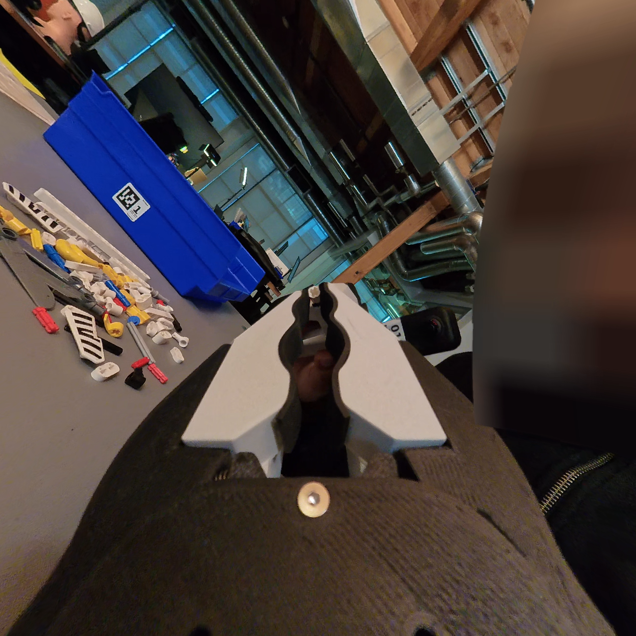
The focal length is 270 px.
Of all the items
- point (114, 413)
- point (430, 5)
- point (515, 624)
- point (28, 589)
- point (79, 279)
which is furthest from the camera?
point (430, 5)

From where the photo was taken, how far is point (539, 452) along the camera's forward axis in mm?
249

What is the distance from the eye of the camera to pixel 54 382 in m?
0.120

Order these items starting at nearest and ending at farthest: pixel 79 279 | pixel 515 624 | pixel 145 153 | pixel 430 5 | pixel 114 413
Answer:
pixel 515 624 → pixel 114 413 → pixel 79 279 → pixel 145 153 → pixel 430 5

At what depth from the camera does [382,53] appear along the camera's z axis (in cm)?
217.5

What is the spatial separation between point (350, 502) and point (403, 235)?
10.612ft

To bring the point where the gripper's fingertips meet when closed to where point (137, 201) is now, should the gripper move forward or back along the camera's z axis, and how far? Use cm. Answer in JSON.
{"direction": "forward", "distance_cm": 18.3}

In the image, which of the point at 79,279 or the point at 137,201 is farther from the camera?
the point at 137,201

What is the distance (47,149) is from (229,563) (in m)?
0.477

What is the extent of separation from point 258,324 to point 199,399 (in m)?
0.038

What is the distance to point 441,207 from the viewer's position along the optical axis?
118.26 inches

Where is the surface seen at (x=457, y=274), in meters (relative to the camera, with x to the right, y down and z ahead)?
(1.964, -0.614, 3.763)

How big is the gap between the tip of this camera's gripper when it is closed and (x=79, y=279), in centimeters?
15.9

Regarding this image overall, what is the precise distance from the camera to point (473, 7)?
6.902 feet

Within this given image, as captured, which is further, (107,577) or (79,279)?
(79,279)

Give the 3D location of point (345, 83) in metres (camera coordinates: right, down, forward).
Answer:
(0.359, -3.034, 3.459)

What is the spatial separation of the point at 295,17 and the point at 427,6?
182.7cm

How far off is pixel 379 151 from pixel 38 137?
4.272m

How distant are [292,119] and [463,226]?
394.1 centimetres

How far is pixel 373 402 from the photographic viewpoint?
0.242 feet

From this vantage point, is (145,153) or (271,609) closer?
(271,609)

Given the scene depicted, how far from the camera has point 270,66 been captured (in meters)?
3.978

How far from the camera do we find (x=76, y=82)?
64.61 inches

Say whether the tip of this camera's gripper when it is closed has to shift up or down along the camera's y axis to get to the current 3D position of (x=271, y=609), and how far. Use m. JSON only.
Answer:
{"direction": "down", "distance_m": 0.056}

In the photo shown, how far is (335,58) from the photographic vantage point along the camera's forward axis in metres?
3.298

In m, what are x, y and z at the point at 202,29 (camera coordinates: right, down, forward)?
(-2.082, -5.194, 4.812)

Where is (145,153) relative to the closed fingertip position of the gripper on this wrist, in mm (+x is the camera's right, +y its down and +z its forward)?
(-214, -189, 177)
